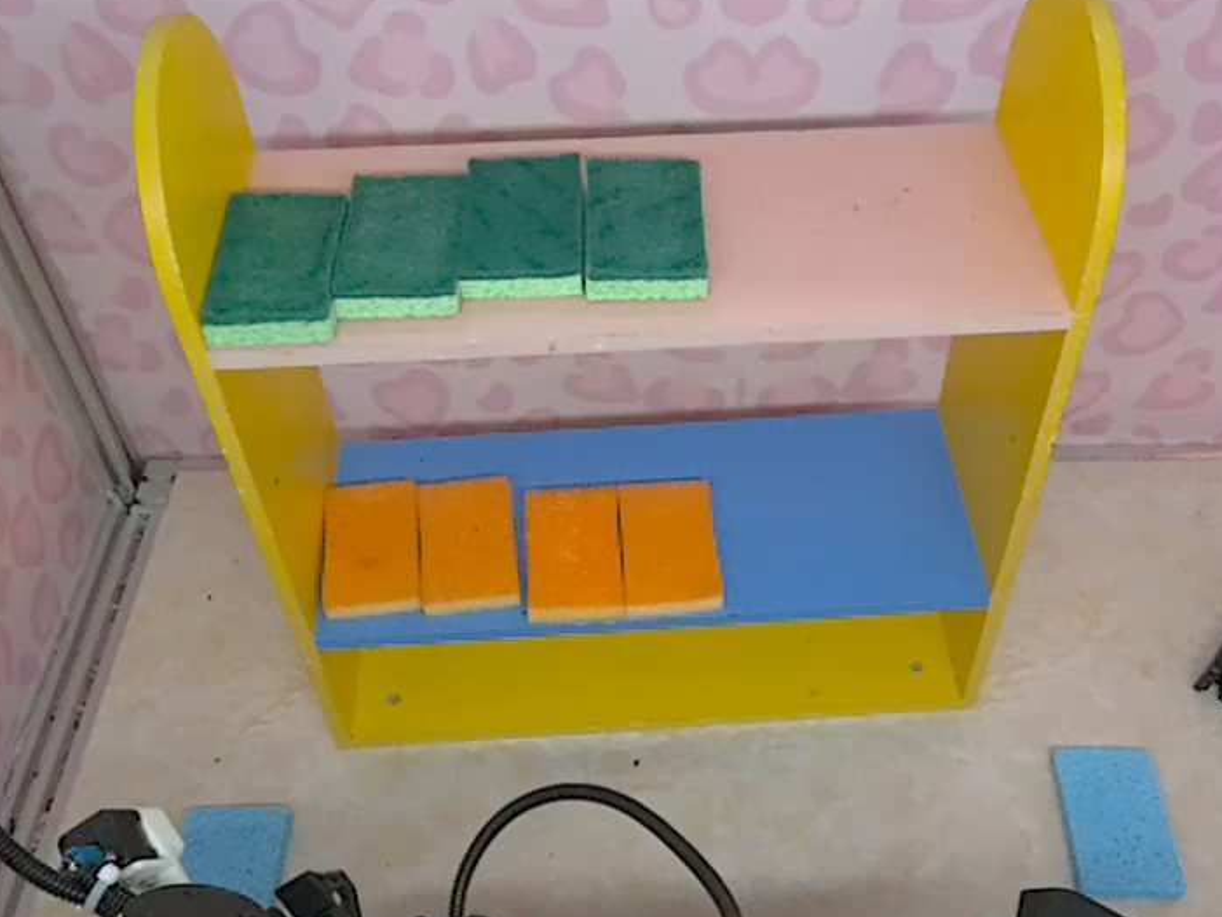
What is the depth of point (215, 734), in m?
1.05
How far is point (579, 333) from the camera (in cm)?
73.6
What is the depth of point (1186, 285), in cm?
112.3
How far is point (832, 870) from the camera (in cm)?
97.2
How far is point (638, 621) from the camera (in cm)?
93.3
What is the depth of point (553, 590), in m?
0.93
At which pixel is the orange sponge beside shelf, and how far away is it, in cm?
(672, 556), 95.0 cm
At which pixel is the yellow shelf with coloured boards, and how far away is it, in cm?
(769, 414), 121.8 cm
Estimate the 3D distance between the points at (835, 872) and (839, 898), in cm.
1.9
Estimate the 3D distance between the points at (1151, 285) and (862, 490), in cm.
34.7
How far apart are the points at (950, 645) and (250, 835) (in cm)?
57.1
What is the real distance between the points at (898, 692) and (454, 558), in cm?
37.0
